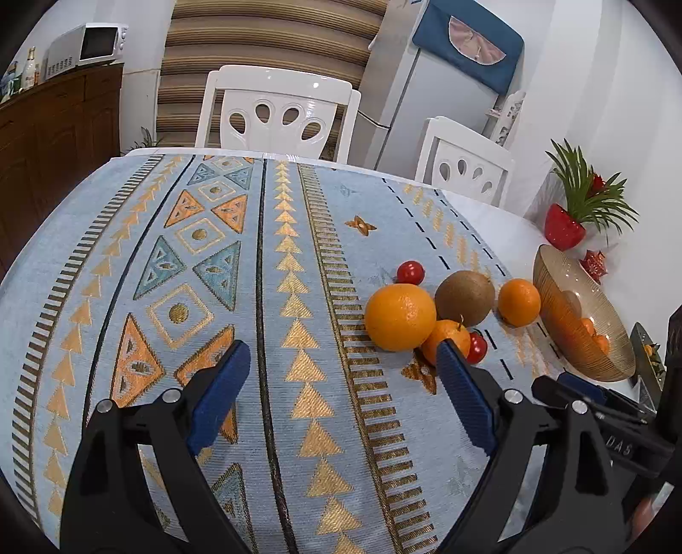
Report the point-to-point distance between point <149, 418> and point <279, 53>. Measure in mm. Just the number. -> 1739
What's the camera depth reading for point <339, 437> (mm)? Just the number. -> 143
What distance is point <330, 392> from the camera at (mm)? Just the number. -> 166
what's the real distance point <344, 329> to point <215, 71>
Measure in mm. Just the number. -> 606
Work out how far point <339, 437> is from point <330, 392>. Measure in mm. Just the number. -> 33
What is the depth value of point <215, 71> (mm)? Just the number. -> 408
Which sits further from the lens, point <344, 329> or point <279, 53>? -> point <279, 53>
